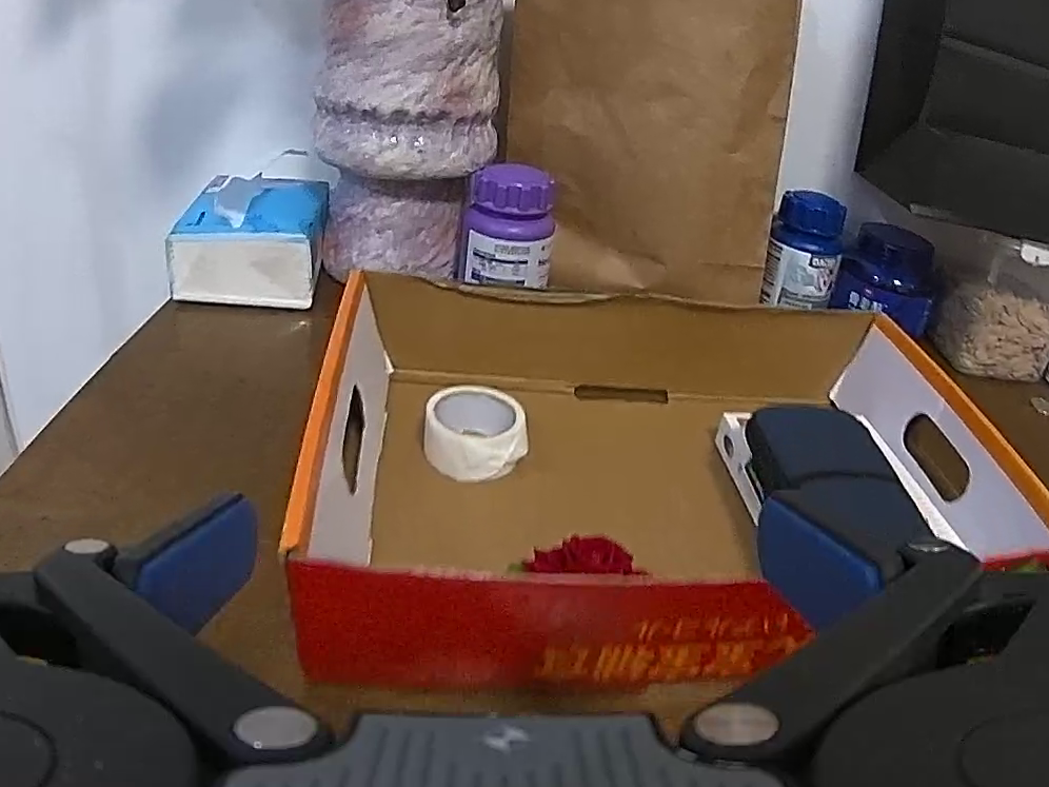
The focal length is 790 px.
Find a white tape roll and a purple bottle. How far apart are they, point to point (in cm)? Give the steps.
White tape roll: at (475, 427), depth ≈ 41.7 cm
Purple bottle: at (511, 198), depth ≈ 52.1 cm
Difference across the image ≈ 13.7 cm
Depth difference = 52.1 - 41.7 = 10.4 cm
Distance = √(difference across the image² + depth difference²) = √(13.7² + 10.4²) = 17.2 cm
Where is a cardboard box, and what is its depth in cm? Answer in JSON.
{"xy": [406, 593], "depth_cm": 23.9}
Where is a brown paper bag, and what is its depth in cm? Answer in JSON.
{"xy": [651, 70], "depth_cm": 52.5}
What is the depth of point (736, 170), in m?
0.544
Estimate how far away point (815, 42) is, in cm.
57.2
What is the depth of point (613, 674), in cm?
26.9
